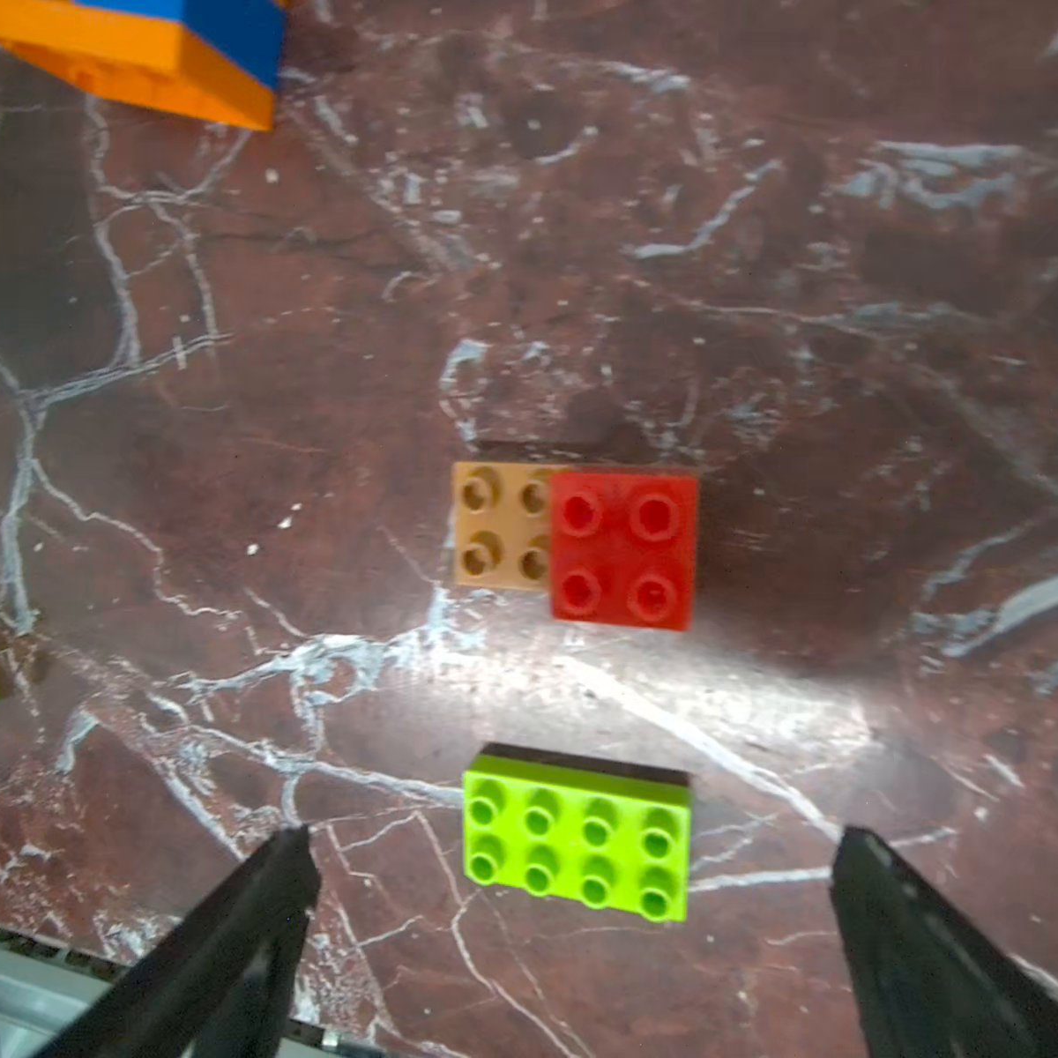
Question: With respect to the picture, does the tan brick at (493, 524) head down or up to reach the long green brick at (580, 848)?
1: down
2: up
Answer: 1

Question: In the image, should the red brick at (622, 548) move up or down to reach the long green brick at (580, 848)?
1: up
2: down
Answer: 2

